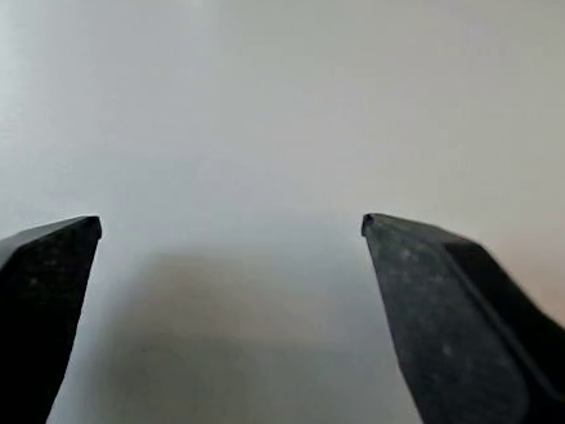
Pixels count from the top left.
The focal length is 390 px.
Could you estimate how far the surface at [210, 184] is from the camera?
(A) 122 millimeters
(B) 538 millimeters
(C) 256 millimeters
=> A
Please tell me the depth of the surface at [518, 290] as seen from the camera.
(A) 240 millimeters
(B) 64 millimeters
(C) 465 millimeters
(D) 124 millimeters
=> B
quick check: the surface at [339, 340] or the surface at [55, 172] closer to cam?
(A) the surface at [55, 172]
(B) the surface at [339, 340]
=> B
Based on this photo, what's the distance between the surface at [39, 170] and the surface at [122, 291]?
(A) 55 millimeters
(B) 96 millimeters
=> A
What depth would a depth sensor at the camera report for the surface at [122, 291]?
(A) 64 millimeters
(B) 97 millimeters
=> B
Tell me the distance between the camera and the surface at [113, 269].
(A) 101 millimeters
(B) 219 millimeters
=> A
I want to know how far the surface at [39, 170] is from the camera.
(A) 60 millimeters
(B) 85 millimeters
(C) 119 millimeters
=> C
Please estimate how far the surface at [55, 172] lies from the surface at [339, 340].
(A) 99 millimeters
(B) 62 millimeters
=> A
